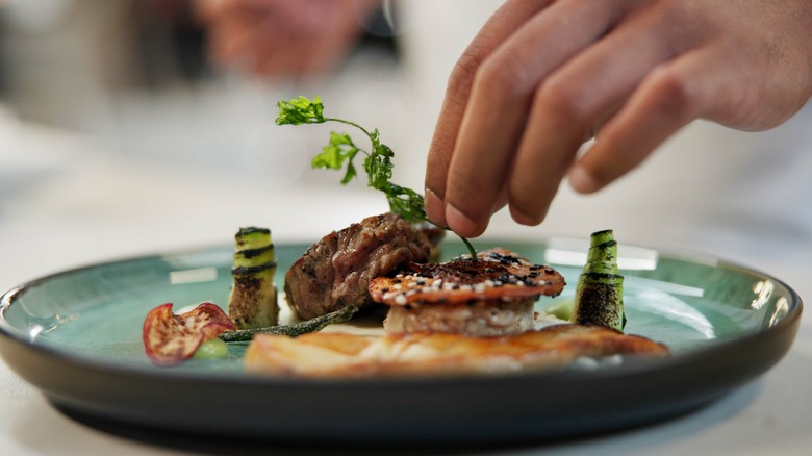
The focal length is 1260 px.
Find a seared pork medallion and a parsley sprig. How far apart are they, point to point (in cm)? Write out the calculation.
Seared pork medallion: at (467, 294), depth ≈ 38.3 cm
Parsley sprig: at (351, 151), depth ≈ 44.8 cm
Difference across the image ≈ 6.1 cm
Depth difference = 44.8 - 38.3 = 6.5 cm
Distance = sqrt(difference across the image^2 + depth difference^2) = sqrt(6.1^2 + 6.5^2) = 8.9 cm
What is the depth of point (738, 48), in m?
0.395
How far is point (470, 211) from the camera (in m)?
0.401
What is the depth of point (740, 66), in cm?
39.6
